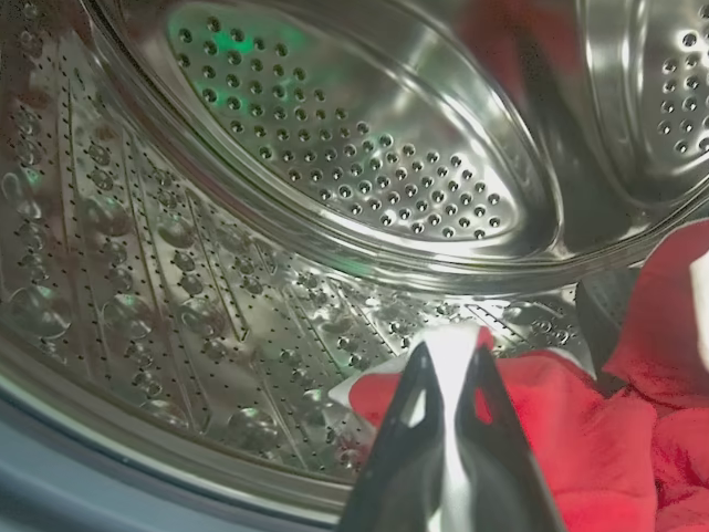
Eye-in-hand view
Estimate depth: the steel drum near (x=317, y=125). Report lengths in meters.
Looks like 0.425 meters.
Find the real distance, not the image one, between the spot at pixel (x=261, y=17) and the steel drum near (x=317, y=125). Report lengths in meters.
Around 0.080 meters, point to point.
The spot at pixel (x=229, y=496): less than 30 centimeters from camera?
yes
